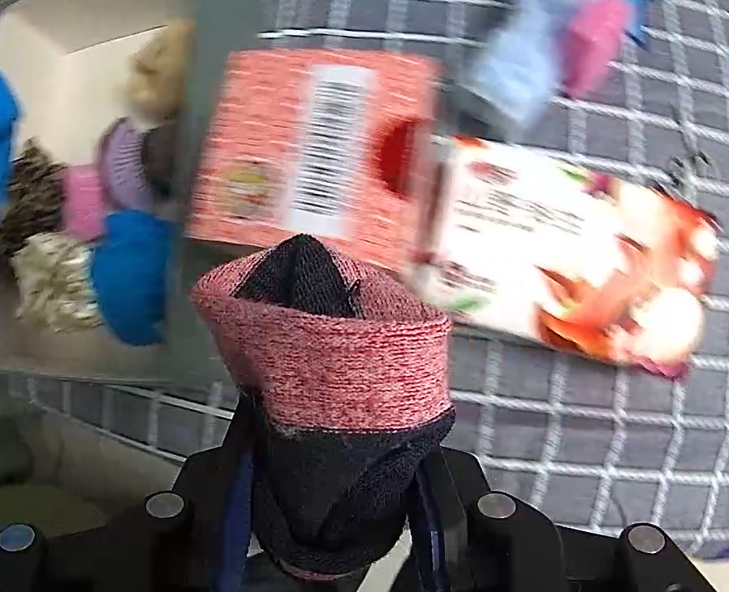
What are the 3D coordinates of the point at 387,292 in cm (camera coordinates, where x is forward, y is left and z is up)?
(10.9, -0.5, 0.1)

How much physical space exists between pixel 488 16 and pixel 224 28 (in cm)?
18.4

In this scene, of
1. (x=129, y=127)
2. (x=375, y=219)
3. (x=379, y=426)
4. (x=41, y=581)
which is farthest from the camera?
(x=129, y=127)

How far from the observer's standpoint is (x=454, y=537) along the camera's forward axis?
0.07m

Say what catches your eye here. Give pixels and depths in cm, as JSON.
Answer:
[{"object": "printed flat pack", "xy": [562, 247], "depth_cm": 23.1}]

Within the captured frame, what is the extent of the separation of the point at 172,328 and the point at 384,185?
125 mm

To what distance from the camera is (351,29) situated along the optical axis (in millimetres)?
324

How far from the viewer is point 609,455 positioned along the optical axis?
269 mm

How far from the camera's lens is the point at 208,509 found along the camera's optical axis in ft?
0.26

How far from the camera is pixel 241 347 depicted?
0.10 m

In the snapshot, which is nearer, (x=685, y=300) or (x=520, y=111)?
(x=685, y=300)

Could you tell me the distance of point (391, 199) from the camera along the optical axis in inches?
6.32

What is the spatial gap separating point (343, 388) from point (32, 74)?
1.373ft

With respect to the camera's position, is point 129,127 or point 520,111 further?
point 129,127

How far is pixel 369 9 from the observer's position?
1.063ft

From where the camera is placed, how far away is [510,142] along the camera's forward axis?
302 mm

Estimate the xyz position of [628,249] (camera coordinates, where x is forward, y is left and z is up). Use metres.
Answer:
(0.225, -0.132, 0.022)

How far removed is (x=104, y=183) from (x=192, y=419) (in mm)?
165
